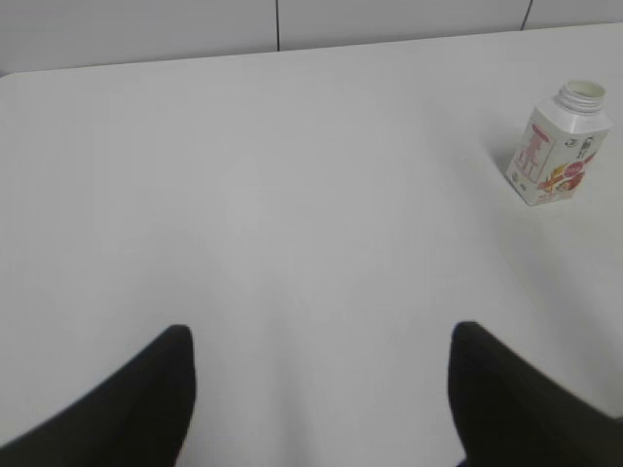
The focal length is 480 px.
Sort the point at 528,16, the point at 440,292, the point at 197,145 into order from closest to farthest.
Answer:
the point at 440,292
the point at 197,145
the point at 528,16

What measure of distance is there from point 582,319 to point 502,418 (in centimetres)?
35.1

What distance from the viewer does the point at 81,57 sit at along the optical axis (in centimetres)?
64.3

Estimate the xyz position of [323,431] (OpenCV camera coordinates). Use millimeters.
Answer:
(8, 146, 330)

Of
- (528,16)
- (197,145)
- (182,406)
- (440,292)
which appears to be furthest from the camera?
(528,16)

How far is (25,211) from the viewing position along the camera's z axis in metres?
0.468

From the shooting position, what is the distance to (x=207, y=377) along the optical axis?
1.168ft

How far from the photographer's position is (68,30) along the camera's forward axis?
2.021 ft

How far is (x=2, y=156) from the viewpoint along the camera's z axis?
1.719 ft

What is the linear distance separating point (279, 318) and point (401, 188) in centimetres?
19.1

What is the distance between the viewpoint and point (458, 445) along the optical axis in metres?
0.323

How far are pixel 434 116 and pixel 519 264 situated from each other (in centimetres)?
22.1

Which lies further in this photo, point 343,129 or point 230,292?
point 343,129

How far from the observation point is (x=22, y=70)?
2.101ft

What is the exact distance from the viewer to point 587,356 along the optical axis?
1.201ft

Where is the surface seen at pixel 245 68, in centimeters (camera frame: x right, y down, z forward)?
(-8.8, -20.0, 64.5)

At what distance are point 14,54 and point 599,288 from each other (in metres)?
0.715

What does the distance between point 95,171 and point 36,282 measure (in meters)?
0.141

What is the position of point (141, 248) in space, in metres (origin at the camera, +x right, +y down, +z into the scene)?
(-0.154, 0.028, 0.437)

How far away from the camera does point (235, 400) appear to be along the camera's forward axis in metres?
0.344

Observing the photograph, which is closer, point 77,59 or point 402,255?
point 402,255

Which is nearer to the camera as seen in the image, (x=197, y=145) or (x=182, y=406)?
(x=182, y=406)

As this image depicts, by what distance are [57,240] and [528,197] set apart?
448 mm
